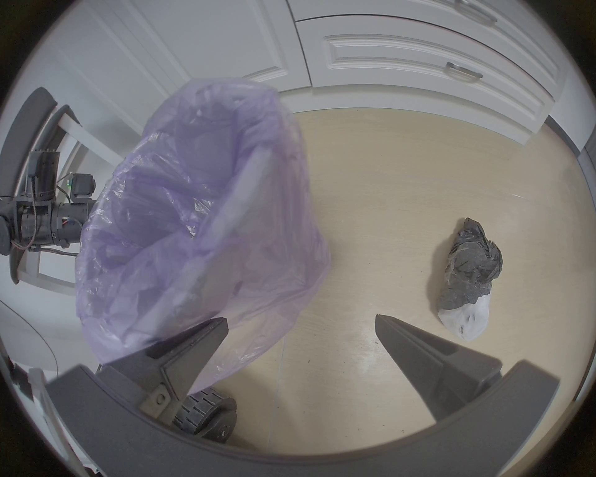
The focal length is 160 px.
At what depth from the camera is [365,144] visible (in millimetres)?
333

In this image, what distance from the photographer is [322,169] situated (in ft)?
1.12

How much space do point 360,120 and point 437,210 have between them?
308 mm

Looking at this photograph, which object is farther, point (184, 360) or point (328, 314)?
point (328, 314)

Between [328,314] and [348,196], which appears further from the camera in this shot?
[348,196]

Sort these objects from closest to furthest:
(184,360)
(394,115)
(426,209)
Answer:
(184,360), (426,209), (394,115)

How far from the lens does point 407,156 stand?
0.30m

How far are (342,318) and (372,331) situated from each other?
5.4cm

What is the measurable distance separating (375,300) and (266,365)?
22.7 centimetres

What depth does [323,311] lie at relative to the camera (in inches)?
10.00

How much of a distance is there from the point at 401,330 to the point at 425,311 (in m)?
0.23

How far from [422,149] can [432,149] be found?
29 millimetres

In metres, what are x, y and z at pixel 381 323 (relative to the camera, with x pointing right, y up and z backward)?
(0.050, -0.051, -0.083)

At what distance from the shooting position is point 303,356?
0.24m

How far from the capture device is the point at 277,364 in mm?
241

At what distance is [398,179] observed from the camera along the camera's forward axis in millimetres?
287

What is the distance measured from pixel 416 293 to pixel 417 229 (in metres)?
0.11

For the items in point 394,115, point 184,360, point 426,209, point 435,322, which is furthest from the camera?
point 394,115

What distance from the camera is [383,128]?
0.34 meters

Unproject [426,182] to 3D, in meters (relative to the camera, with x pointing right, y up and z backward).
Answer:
(0.266, 0.117, -0.269)

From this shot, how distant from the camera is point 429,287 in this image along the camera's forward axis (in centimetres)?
21.6

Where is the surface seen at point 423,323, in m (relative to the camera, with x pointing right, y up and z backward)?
(0.205, -0.139, -0.201)
